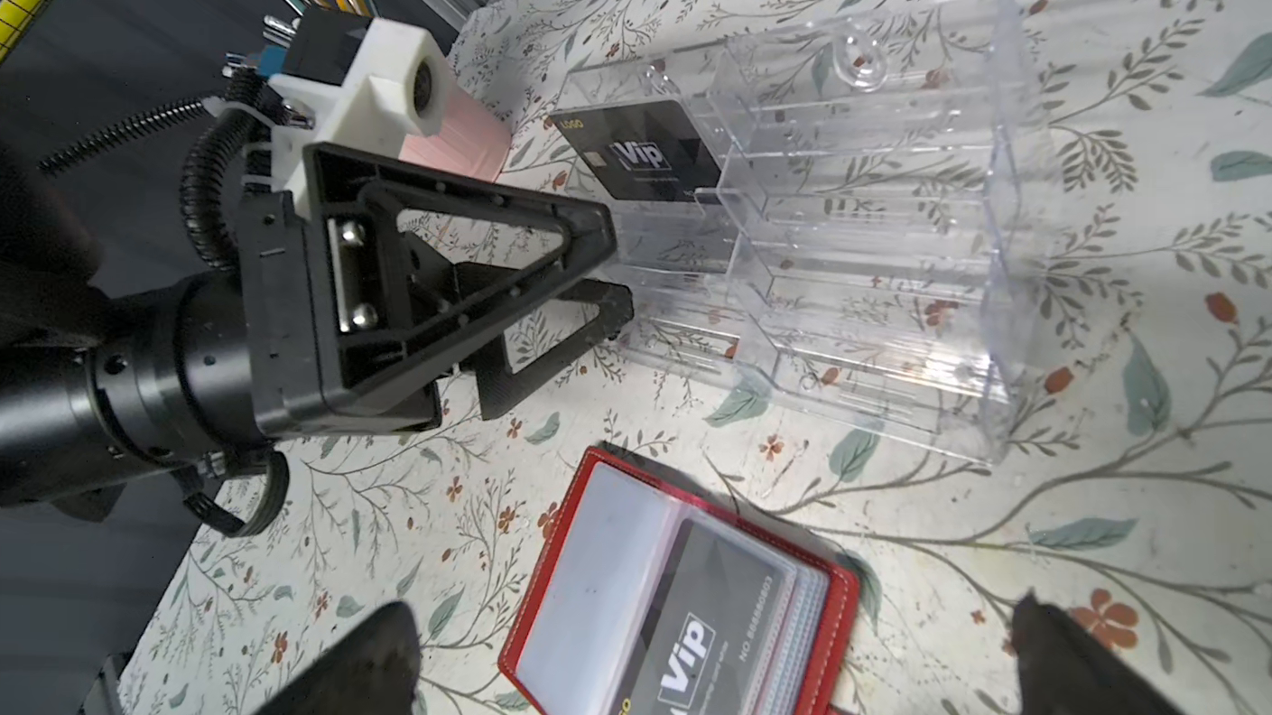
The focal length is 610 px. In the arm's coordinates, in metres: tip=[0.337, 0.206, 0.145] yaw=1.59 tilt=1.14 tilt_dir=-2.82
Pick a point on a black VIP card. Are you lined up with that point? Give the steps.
Black VIP card: at (682, 698)
Where the gripper would land if lowered straight down: (959, 686)
Gap right in the image: about -0.096 m
Gap up in the image: about -0.002 m
Image right, in the arm's axes = (cos(yaw), sin(yaw)) = (cos(1.59), sin(1.59)) = (-0.019, 1.000)
Image up, in the arm's axes = (-sin(yaw), cos(yaw)) = (-1.000, -0.019)
Move = gap right * image right + gap up * image up = -0.096 * (-0.019, 1.000) + (-0.002) * (-1.000, -0.019) = (0.004, -0.096) m
Goal = tip + move = (0.337, 0.206) + (0.004, -0.096) = (0.341, 0.110) m
Distance to move = sqrt(0.004^2 + (-0.096)^2) = 0.096 m
Lined up (within 0.02 m)? 0.096 >= 0.02, so no
